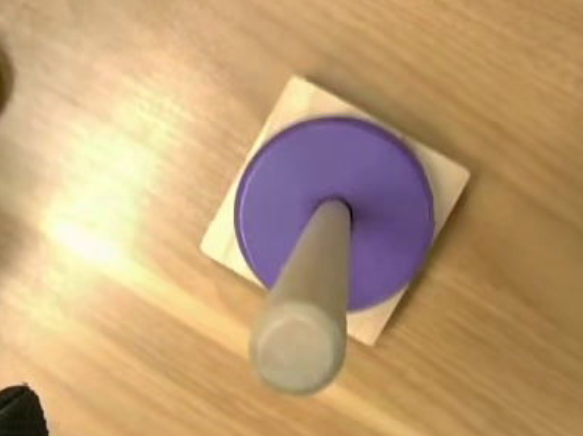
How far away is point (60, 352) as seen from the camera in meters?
0.29

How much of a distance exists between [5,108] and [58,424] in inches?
5.86

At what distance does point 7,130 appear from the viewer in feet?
0.91

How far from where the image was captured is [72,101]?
0.27 meters

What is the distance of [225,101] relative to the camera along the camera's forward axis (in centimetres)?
26.7

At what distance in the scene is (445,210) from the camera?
246mm

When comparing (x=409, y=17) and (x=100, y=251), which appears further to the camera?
(x=100, y=251)

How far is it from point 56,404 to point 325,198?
0.17 metres

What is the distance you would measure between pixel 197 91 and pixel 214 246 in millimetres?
69

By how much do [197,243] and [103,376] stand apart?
3.04 inches

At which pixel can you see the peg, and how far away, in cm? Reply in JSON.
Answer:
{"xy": [309, 305], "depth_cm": 8.6}

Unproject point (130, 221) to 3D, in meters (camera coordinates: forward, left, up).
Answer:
(0.277, 0.072, -0.002)

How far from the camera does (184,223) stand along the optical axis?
0.28 m

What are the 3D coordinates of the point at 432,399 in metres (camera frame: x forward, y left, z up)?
(0.275, -0.065, -0.083)

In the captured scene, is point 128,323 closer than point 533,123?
No

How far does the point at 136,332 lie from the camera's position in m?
0.28

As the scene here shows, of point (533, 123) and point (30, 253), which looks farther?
point (30, 253)

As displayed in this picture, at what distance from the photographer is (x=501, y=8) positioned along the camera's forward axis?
9.92 inches
